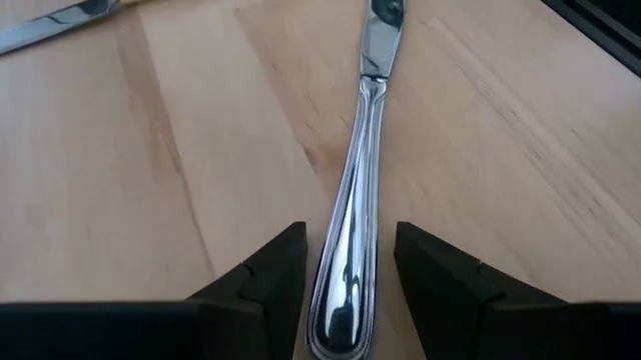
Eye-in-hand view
The picture puts the silver knife seen at <357, 209> at a depth of 107 millimeters.
Comparing the spot at pixel <33, 25> with the spot at pixel <318, 326>, the object at greater depth is the spot at pixel <33, 25>.
The spot at pixel <425, 252> appears at a camera distance of 82 millimeters.
The picture puts the spot at pixel <54, 275> at a depth of 101 millimeters.
Relative to the camera, the spot at pixel <361, 266> sits at a depth of 101 millimeters.
The distance from the camera to the spot at pixel <209, 124> comes out to 123 millimeters.
The spot at pixel <324, 39> is at a depth of 140 millimeters.
